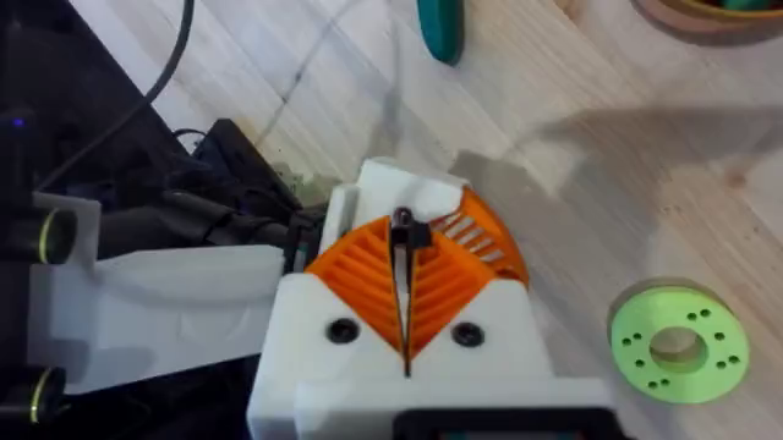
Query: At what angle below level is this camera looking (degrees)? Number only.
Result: 66
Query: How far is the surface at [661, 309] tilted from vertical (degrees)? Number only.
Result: 81
